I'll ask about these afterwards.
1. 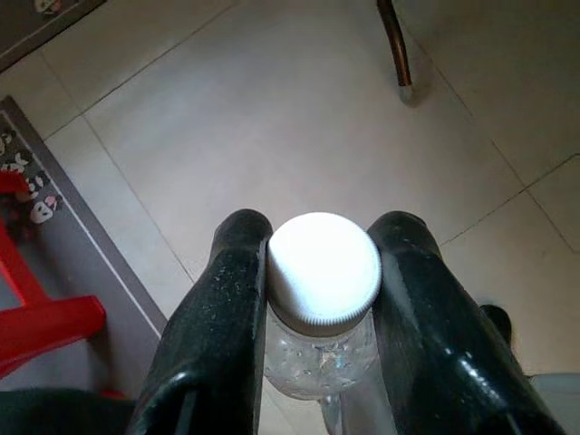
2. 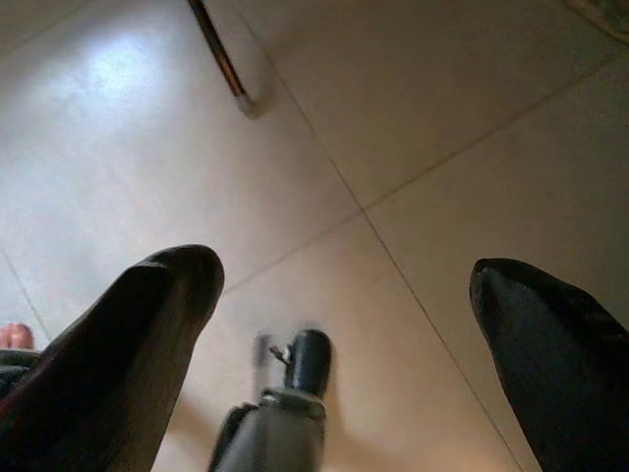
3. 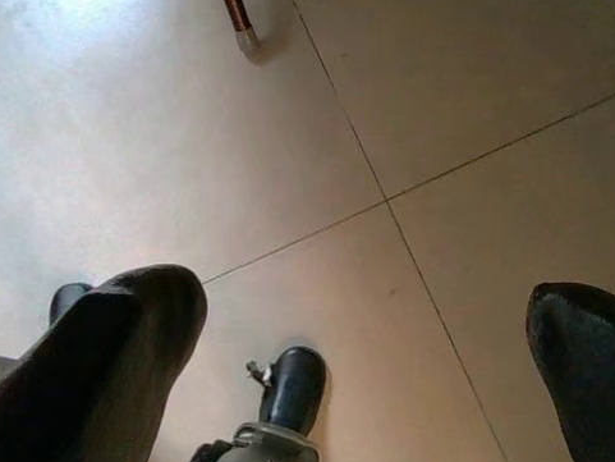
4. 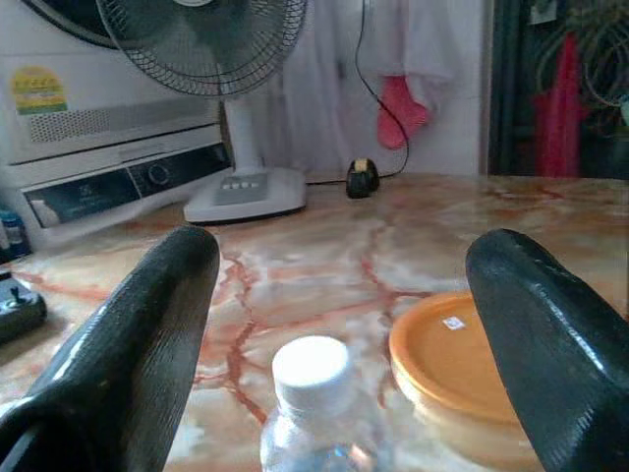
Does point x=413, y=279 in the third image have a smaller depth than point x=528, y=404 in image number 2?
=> No.
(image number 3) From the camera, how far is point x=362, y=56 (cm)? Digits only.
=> 65.5
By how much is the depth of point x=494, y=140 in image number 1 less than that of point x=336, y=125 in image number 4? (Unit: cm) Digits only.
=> 38.4
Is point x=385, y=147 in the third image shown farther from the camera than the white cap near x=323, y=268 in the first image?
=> Yes.
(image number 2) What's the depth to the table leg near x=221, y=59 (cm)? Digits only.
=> 59.2
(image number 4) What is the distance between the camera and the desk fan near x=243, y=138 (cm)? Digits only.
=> 84.6
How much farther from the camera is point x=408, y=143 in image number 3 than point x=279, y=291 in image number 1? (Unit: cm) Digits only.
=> 56.9
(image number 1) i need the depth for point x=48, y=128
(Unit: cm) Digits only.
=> 69.9
